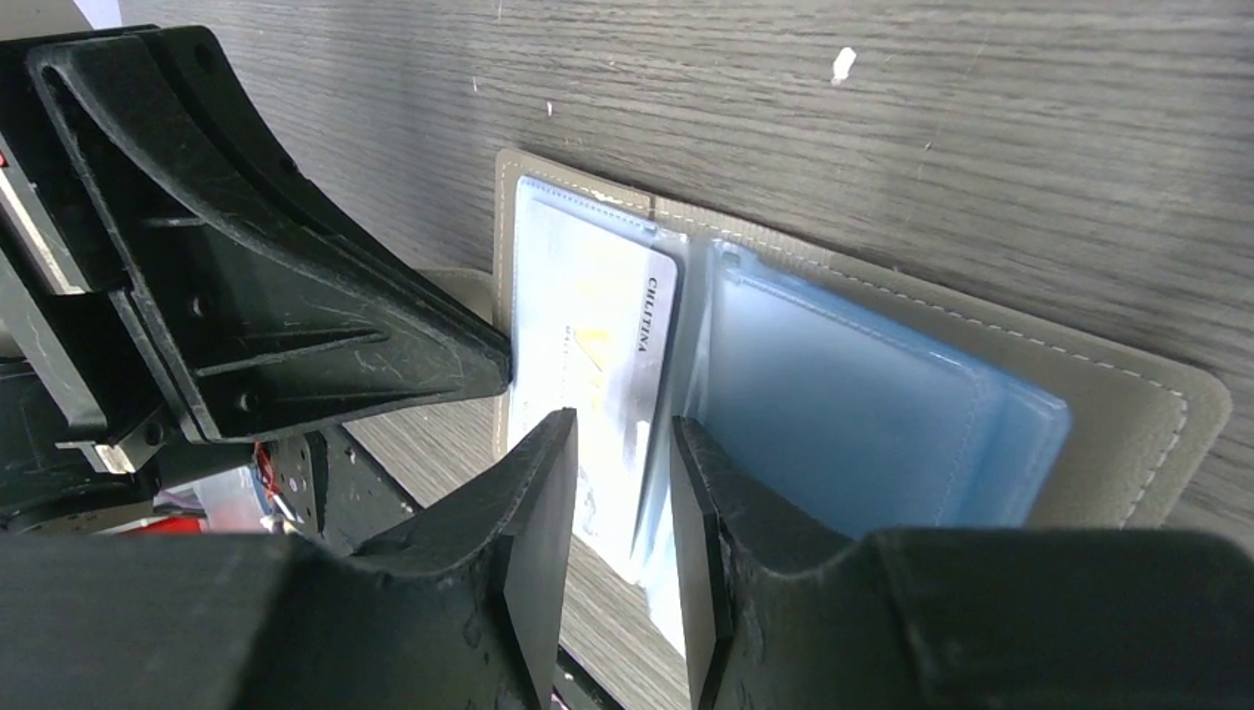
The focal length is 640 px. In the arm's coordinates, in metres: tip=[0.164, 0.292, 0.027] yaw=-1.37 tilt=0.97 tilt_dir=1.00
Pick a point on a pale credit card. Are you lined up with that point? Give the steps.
Pale credit card: pixel (593, 281)
Where the gripper would land if lowered straight down: (641, 421)
Offset right in the picture ≈ -0.016 m
Offset up in the picture ≈ 0.032 m
Picture right, in the arm's axes = (cos(yaw), sin(yaw)) = (cos(-1.37), sin(-1.37)) = (0.199, -0.980)
Picture up, in the arm's axes = (-sin(yaw), cos(yaw)) = (0.980, 0.199)
Move = offset right · picture right + offset up · picture up = -0.016 · (0.199, -0.980) + 0.032 · (0.980, 0.199) = (0.028, 0.022) m
New position = tip + move = (0.164, 0.292) + (0.028, 0.022) = (0.192, 0.314) m
Distance to move = √(0.028² + 0.022²) = 0.036 m
Lined up (within 0.02 m)? 0.036 ≥ 0.02, so no
